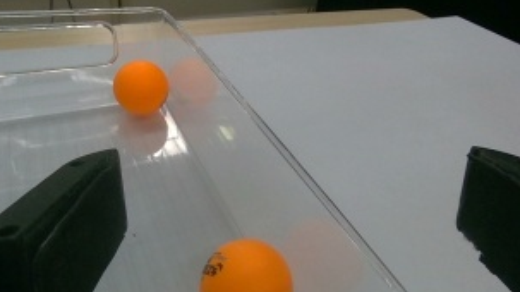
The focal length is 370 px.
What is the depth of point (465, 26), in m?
0.603
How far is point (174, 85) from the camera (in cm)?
28.5
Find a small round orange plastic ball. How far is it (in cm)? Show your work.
Position in the image: (141, 81)
Edge pixels: (140, 60), (140, 115)
Size in pixels = 115 - 60 = 55 px
True size: about 4.0 cm
Distance = focal length * true size / size in pixels = 370 * 4.0 / 55 = 26.9 cm
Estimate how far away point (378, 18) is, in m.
0.649
